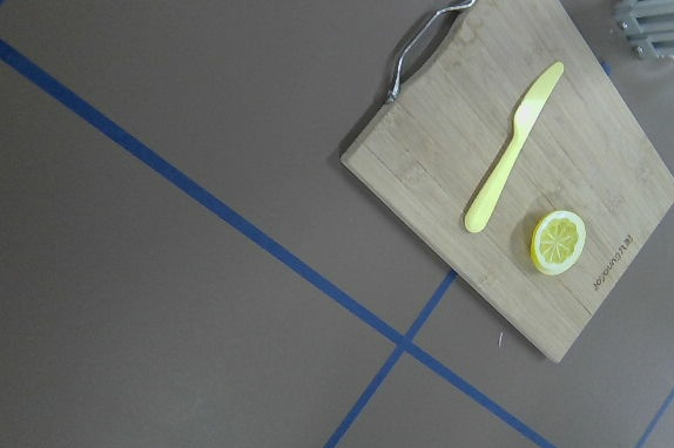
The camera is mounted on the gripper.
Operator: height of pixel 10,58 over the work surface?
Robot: About 0.0 centimetres.
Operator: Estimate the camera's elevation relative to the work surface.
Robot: About 41.3 centimetres.
